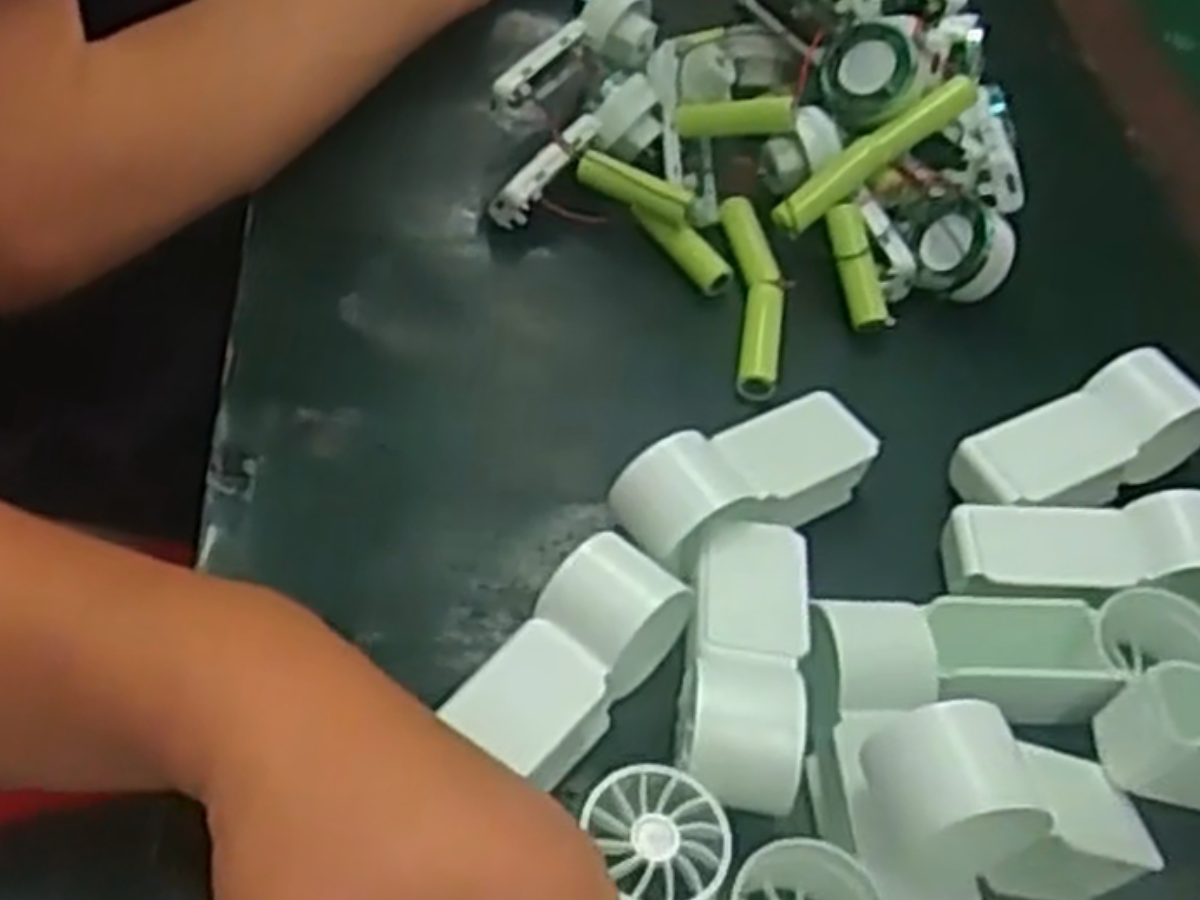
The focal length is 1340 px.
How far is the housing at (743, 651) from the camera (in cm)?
40.0
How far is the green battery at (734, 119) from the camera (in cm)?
55.5
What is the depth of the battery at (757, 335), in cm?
50.1
